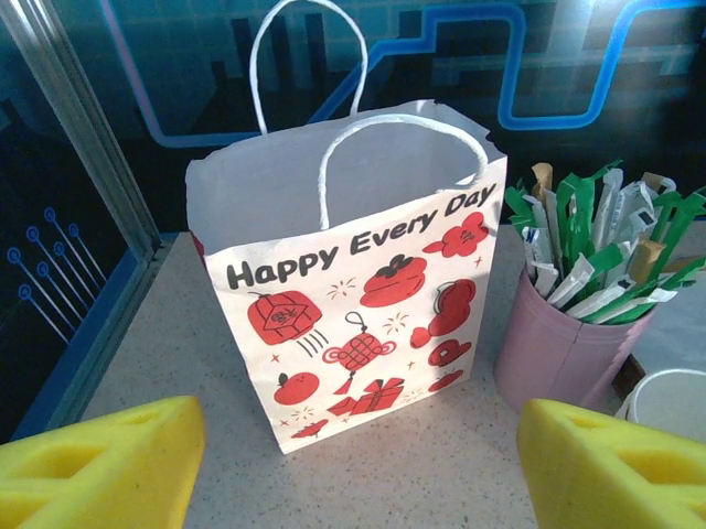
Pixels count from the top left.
Q: Where, left or right, would the pink cup be in a left-right mirrored copy of the picture?
Options: right | left
A: left
Q: Which image half, left or right, should the arm drop a lid in so it shares a side with the pink cup?
Options: left | right
A: right
